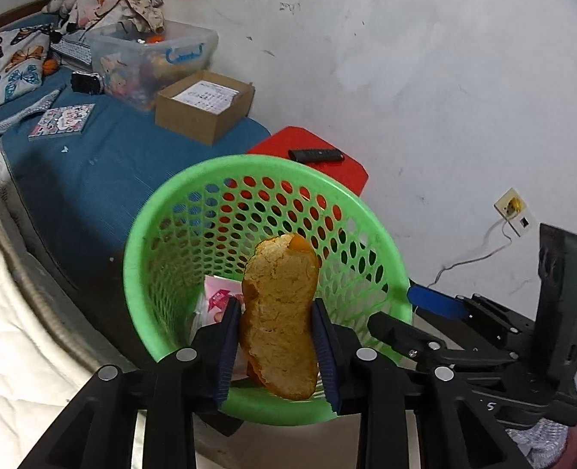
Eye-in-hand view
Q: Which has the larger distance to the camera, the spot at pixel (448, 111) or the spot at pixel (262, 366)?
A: the spot at pixel (448, 111)
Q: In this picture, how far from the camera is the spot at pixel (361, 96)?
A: 66.5 cm
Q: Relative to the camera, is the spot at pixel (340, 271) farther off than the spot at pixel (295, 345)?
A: yes
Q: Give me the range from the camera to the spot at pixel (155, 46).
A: 52.7 cm
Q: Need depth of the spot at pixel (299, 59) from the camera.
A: 66.8 cm
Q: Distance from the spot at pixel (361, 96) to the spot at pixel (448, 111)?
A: 25.5 cm
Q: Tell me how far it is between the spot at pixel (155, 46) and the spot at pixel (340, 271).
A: 74.1 cm
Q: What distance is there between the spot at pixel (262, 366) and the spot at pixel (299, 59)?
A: 80.9 cm
